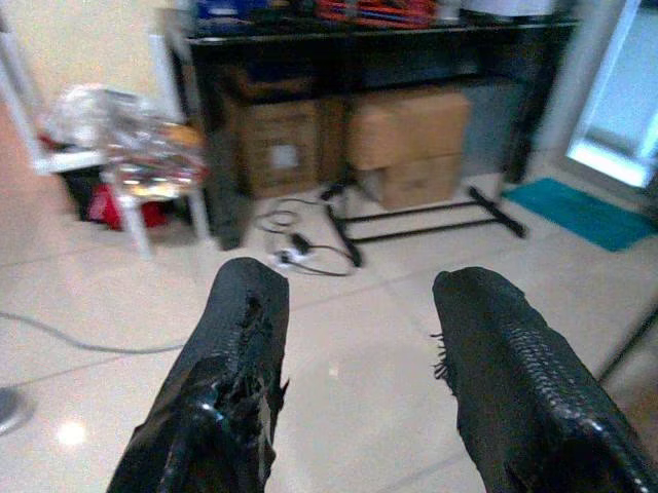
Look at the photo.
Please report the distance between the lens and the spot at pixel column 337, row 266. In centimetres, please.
Estimated at 134.6 cm.
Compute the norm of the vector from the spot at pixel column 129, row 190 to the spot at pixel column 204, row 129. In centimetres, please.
It's about 28.6 cm.
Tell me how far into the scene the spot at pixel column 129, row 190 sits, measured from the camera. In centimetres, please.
About 122.5 cm.
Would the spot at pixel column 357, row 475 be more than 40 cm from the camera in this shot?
yes
